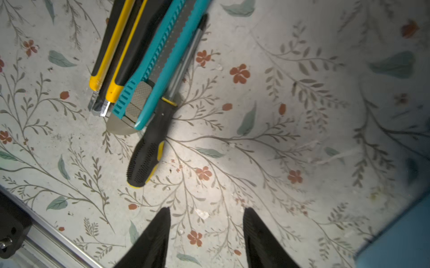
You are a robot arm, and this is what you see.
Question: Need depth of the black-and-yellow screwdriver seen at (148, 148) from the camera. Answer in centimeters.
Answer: 13.4 cm

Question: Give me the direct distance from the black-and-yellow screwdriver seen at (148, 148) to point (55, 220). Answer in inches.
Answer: 6.8 in

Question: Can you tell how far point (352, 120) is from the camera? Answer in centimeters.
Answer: 13.1 cm

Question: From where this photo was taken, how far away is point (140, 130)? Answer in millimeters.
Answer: 156 mm

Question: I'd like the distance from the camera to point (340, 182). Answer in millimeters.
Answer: 140 mm

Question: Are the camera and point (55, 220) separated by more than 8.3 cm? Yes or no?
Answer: Yes

